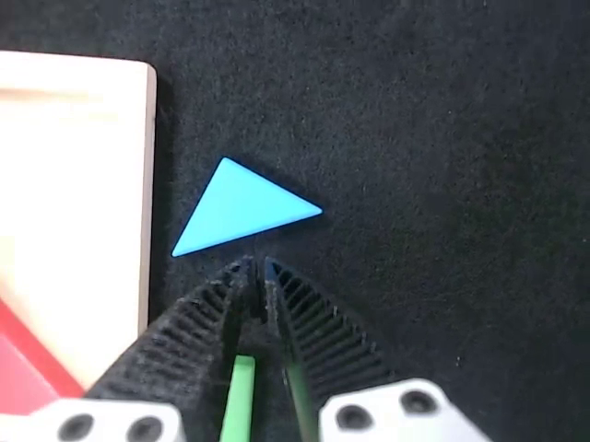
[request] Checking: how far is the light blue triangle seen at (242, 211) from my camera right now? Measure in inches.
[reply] 4.9 in
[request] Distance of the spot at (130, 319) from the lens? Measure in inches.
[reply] 5.3 in
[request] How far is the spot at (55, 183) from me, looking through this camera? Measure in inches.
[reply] 5.2 in
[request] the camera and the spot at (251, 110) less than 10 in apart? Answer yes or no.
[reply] yes
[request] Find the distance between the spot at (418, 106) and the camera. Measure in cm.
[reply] 13.2 cm
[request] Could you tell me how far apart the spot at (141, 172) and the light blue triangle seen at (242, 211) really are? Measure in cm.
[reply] 3.4 cm
